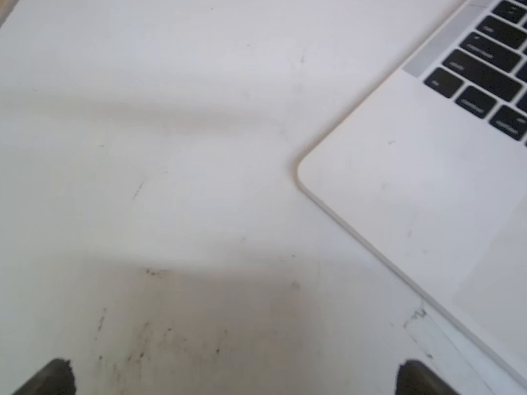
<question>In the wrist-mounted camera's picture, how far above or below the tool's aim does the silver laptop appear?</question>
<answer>Up: 0.024 m.</answer>
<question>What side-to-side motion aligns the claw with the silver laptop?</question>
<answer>Right: 0.135 m.</answer>
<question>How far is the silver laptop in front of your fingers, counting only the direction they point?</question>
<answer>0.084 m.</answer>
